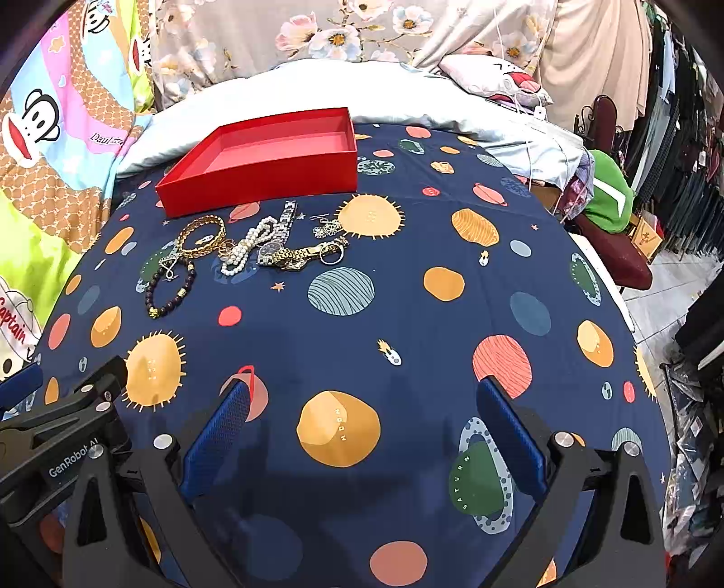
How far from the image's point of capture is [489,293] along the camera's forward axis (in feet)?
0.700

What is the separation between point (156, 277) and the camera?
0.713 ft

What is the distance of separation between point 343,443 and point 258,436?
50mm

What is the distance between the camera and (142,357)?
0.169 meters

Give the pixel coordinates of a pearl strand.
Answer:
[246, 246]

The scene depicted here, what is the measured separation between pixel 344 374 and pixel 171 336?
14.1 centimetres

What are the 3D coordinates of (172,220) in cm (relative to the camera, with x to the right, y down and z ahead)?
(-24.1, -10.7, 28.2)

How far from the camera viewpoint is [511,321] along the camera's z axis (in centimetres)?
19.6

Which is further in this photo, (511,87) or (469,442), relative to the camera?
(511,87)

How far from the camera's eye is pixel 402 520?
0.383 feet

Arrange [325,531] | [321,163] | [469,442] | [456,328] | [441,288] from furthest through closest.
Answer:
[321,163] → [441,288] → [456,328] → [469,442] → [325,531]

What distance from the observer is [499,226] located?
27.1 cm

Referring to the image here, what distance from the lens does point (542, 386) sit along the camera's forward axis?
163mm

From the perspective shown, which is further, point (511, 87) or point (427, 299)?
point (511, 87)

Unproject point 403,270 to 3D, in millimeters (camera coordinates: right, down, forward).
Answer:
(33, -28, 226)

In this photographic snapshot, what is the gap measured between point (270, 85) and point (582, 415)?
1.164m

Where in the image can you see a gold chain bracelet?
(201, 238)

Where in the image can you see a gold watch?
(292, 256)

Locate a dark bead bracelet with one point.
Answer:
[168, 284]

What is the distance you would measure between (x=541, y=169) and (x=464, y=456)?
0.633 metres

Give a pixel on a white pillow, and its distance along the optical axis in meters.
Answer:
(316, 86), 0.660 meters

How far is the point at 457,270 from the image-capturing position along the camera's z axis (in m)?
0.228
